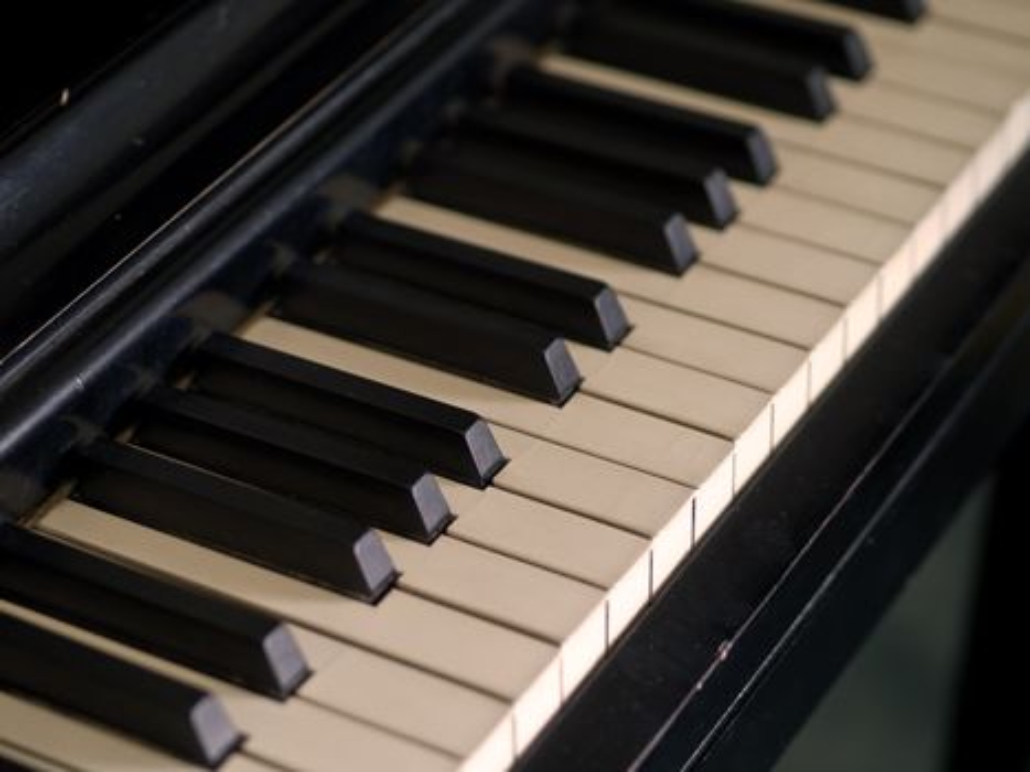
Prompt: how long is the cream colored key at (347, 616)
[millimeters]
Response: 137mm.

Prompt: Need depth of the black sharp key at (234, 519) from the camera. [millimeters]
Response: 891mm.

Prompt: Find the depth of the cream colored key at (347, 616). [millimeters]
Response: 865mm.

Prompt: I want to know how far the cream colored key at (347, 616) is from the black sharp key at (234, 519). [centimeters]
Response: 4.7cm.

